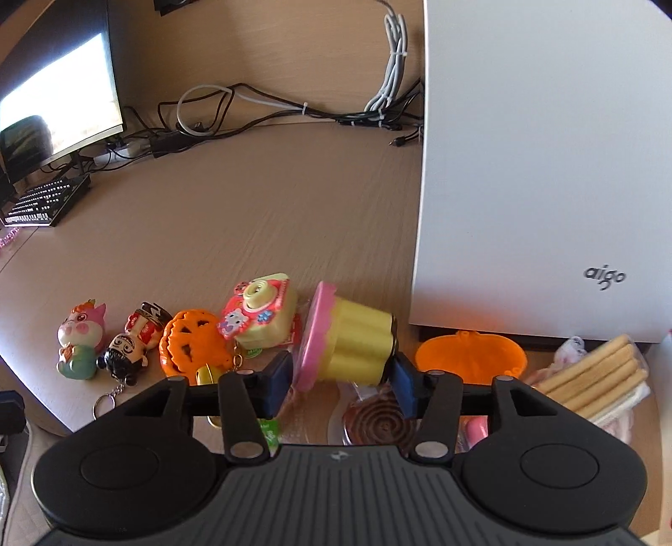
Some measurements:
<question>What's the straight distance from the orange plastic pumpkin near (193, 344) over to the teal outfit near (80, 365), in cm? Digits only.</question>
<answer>11.4</answer>
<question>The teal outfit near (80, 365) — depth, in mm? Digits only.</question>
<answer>183</answer>
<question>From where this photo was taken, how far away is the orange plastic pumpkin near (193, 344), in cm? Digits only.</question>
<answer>18.6</answer>
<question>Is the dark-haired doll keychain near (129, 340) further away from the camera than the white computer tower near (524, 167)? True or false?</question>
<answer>true</answer>
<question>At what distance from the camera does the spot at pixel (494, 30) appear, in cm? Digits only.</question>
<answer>7.6</answer>
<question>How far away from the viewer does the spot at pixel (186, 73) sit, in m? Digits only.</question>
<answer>0.493</answer>
